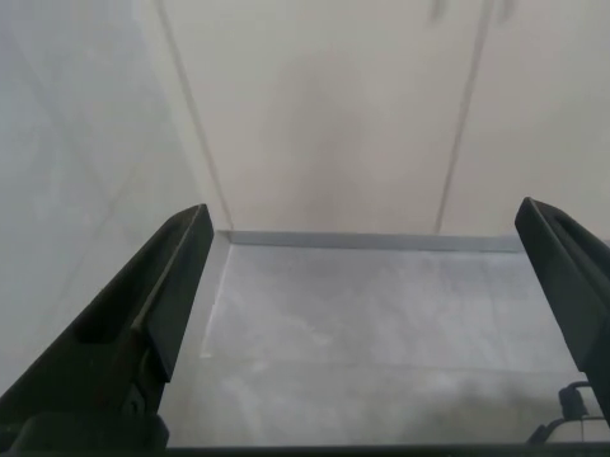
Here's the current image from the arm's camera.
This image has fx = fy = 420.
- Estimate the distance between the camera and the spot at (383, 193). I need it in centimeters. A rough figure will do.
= 70
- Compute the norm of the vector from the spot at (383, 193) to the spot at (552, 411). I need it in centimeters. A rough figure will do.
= 45
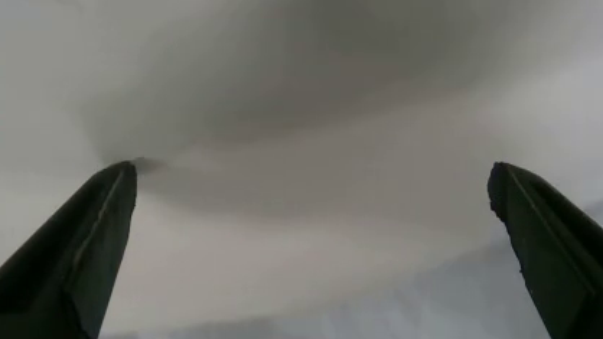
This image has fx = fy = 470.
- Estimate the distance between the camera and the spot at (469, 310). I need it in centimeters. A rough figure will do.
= 63
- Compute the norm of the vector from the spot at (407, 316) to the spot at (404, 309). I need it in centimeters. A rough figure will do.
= 1
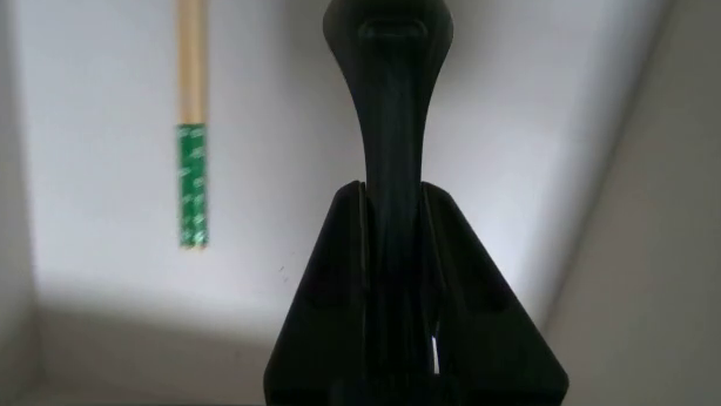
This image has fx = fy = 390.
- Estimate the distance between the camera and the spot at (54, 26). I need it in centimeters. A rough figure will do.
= 21
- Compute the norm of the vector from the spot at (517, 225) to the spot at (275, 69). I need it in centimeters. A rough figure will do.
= 17
